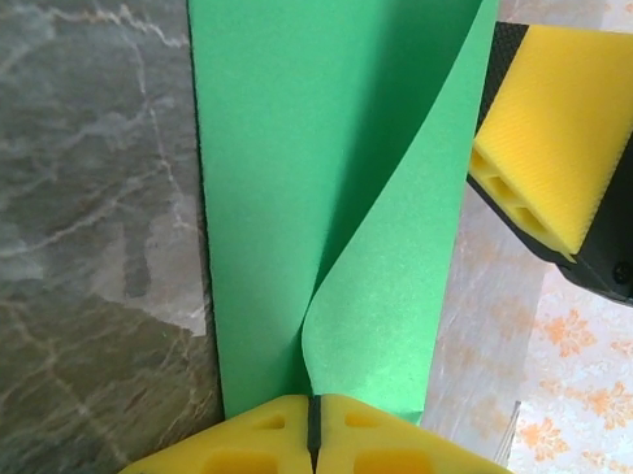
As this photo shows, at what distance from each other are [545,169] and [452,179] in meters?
0.04

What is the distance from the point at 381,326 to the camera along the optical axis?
9.9 cm

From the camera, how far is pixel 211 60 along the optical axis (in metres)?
0.06

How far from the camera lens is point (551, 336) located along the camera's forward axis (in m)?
0.60

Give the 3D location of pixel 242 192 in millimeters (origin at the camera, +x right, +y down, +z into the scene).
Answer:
(-10, -6, 71)

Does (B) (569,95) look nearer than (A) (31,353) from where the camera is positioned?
No

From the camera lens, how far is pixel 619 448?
0.59 m

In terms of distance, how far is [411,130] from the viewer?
3.68 inches

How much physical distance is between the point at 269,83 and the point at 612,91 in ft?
0.32

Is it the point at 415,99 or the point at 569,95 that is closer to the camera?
the point at 415,99

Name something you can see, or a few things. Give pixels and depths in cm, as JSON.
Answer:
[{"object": "paper", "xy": [287, 155], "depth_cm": 7.5}]

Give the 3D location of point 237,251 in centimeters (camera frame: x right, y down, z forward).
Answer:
(-1.1, 0.2, 7.3)

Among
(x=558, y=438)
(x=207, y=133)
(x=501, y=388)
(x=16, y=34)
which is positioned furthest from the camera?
(x=558, y=438)

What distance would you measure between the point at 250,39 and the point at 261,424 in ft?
0.18

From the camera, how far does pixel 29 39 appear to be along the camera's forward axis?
0.144 ft

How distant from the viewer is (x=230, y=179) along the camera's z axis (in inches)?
2.70

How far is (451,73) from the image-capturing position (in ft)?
0.31
